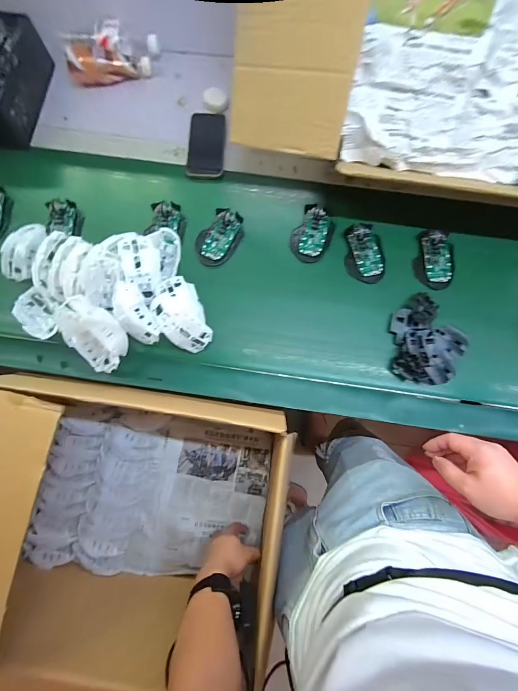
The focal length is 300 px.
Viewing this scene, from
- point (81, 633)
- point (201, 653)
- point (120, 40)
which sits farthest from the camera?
point (120, 40)

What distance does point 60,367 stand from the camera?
21.10 inches

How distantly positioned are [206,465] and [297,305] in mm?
420

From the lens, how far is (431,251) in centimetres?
57.2

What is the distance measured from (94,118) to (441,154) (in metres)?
0.674

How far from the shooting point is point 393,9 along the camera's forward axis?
16.60 inches

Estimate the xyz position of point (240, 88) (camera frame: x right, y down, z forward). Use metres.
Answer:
(-0.026, -0.369, 0.438)

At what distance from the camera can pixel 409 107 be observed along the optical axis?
474 millimetres

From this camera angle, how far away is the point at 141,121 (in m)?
0.636

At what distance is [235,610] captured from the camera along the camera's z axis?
1.469 ft

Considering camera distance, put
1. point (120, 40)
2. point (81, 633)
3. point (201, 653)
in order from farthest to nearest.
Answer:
point (120, 40)
point (81, 633)
point (201, 653)

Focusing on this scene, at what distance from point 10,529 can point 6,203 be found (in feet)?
1.978

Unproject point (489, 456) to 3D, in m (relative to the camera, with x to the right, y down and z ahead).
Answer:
(0.286, 0.138, 0.378)

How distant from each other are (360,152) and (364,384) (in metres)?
0.396

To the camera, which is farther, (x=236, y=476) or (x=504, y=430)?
(x=236, y=476)

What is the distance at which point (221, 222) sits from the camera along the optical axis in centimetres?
58.0

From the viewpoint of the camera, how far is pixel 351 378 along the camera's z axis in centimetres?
54.1

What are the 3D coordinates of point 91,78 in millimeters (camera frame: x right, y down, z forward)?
(-345, -550, 628)

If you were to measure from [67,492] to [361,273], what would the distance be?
0.747 meters

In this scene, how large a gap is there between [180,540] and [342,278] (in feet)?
2.144

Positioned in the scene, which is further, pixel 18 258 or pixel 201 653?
pixel 18 258

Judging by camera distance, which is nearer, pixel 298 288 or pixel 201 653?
pixel 201 653

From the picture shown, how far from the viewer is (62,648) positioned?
17.38 inches
